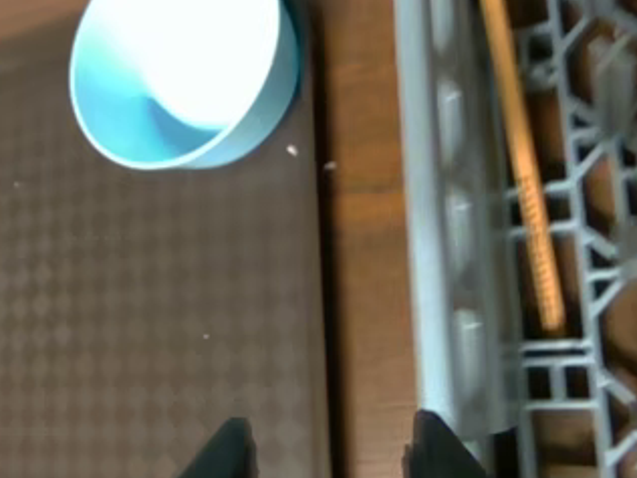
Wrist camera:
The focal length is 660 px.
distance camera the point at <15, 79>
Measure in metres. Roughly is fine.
0.42

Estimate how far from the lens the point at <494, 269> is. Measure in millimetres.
233

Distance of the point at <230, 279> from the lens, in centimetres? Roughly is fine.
33

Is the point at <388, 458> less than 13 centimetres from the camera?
nope

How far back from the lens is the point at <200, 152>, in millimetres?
288

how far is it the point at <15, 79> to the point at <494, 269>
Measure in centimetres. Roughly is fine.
34

